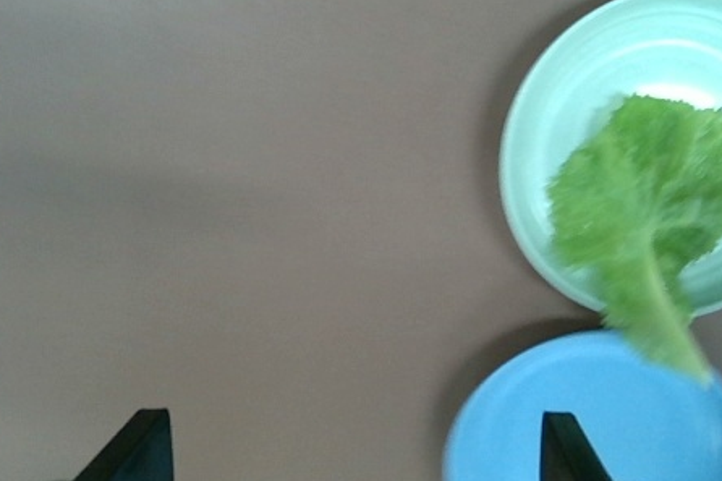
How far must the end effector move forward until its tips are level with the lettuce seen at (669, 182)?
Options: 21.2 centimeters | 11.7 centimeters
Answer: 21.2 centimeters
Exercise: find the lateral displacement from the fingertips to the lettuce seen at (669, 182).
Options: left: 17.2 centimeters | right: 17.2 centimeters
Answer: right: 17.2 centimeters
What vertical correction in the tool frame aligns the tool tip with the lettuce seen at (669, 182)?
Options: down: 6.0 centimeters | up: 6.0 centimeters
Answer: up: 6.0 centimeters
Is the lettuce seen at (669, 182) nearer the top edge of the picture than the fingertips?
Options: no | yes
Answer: yes
